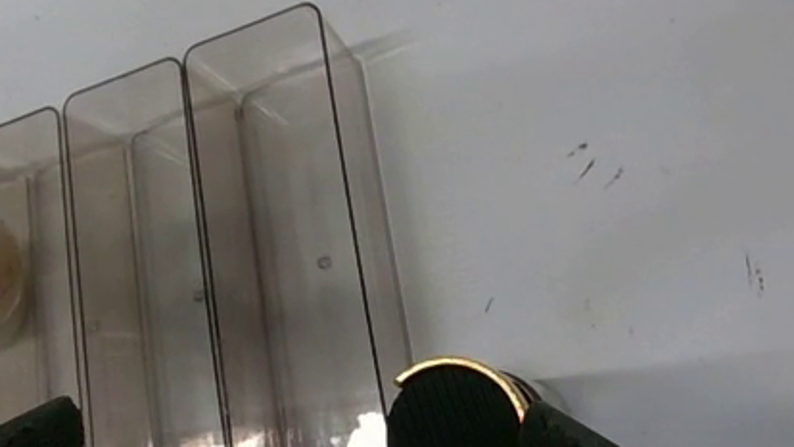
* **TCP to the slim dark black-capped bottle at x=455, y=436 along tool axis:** 1.0 in
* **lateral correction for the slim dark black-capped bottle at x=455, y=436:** right
